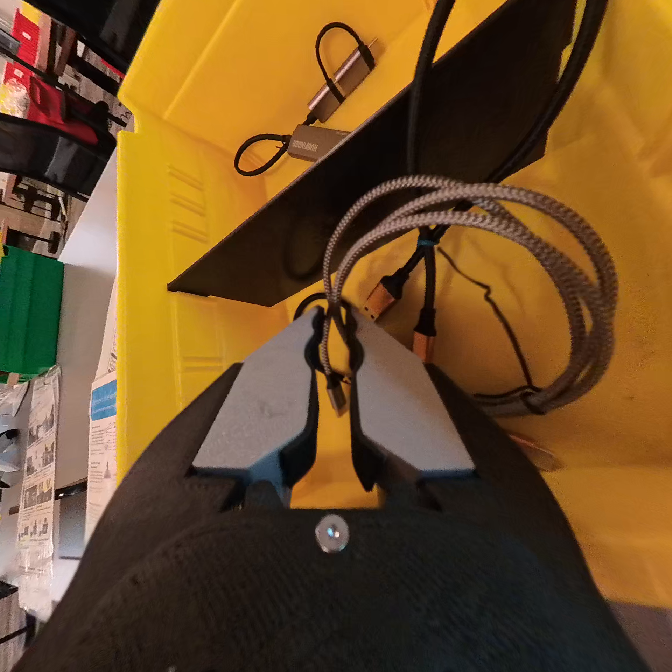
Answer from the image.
(1) What's the camera depth reading for the spot at (428, 405)? Use a full sentence.
Solution: From where the picture was taken, the spot at (428, 405) is about 79 mm away.
(2) distance from camera to the yellow bin located at (152, 291)? Use a full sentence.
Solution: In this image, the depth of the yellow bin located at (152, 291) is roughly 160 mm.
(3) Estimate the distance from the camera to the green box located at (29, 309). Use a full sentence.
Solution: The green box located at (29, 309) has a depth from the camera of 635 mm.
(4) What's the range from the camera to the black divider located at (327, 225)? Use a full sentence.
Solution: Measured from the camera, the black divider located at (327, 225) is 141 mm away.
(5) Checking: how far is the black divider located at (327, 225) from the yellow bin located at (152, 291)? Reply in plain English.
Solution: Straight-line distance, the black divider located at (327, 225) to the yellow bin located at (152, 291): 106 mm.
(6) Depth of the spot at (389, 444) from the viewer? Use a full sentence.
Solution: The camera depth at the spot at (389, 444) is 69 mm.
(7) If you measured from the camera, how much farther would the spot at (110, 426) be than the spot at (649, 558)? Use a full sentence.
Solution: Compared with the spot at (649, 558), the spot at (110, 426) is farther from the lens by 335 mm.
(8) Need to know the nearer one: the spot at (8, 402) or the spot at (333, 5). Use a full sentence.
Solution: Looking at the spot at (8, 402) and the spot at (333, 5), the camera sits closer to the spot at (333, 5).
